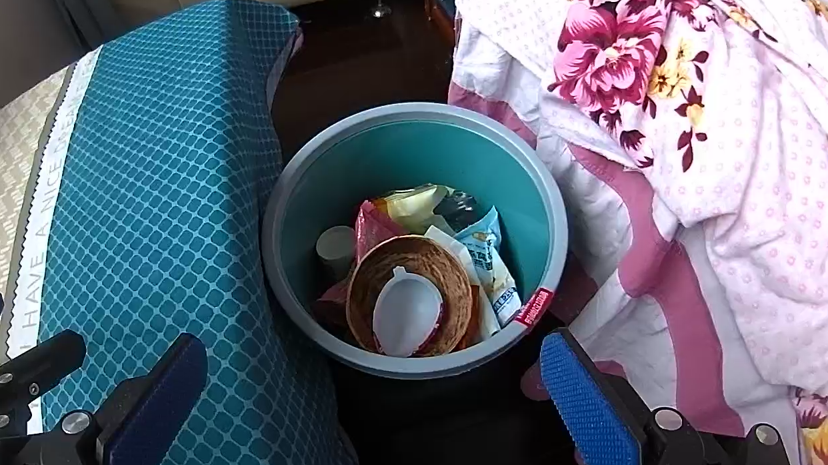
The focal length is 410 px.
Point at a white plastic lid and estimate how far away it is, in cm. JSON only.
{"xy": [405, 310], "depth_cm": 32.7}
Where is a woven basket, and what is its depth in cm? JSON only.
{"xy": [448, 280], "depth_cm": 33.3}
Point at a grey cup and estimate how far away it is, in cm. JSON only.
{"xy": [335, 248], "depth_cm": 38.8}
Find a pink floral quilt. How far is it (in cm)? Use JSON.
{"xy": [715, 110], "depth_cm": 19.3}
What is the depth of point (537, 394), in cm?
43.1
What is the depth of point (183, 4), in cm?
95.0
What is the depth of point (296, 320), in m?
0.269
